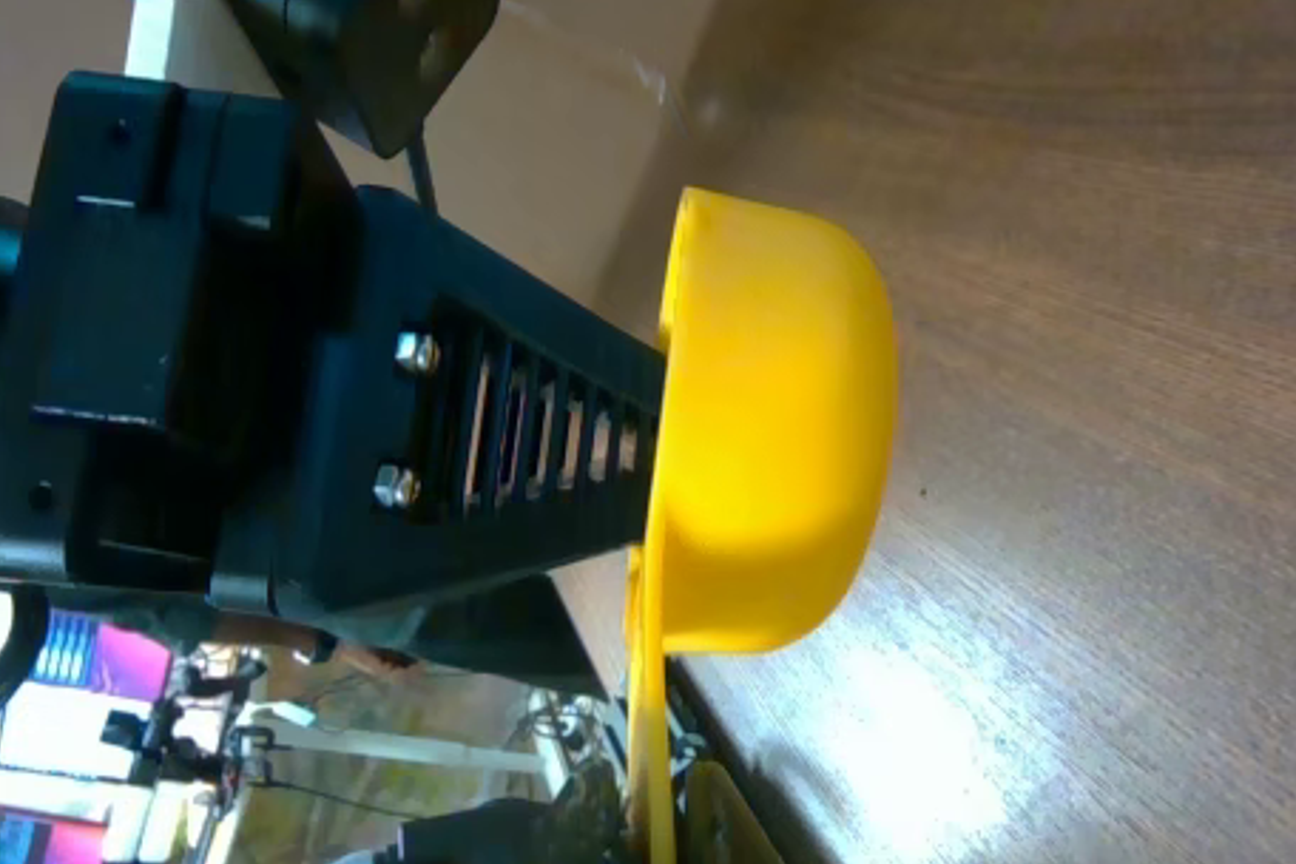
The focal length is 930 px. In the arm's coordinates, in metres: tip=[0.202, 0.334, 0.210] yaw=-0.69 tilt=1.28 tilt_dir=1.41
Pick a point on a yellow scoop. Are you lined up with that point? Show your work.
Yellow scoop: at (774, 316)
Where the gripper would land if lowered vertically: right of the image
Gap right in the image ~ 0.021 m (as if seen from straight overhead; perspective puts the point's pixel left of the landing spot)
Gap up in the image ~ 0.051 m
Image right, in the arm's axes = (cos(yaw), sin(yaw)) = (cos(-0.69), sin(-0.69)) = (0.771, -0.637)
Image up, in the arm's axes = (-sin(yaw), cos(yaw)) = (0.637, 0.771)
Move = gap right * image right + gap up * image up = 0.021 * (0.771, -0.637) + 0.051 * (0.637, 0.771) = (0.049, 0.026) m
New position = tip + move = (0.202, 0.334) + (0.049, 0.026) = (0.251, 0.360) m
Length of the move = sqrt(0.049**2 + 0.026**2) = 0.055 m
Lined up (within 0.02 m)? 0.055 >= 0.02, so no
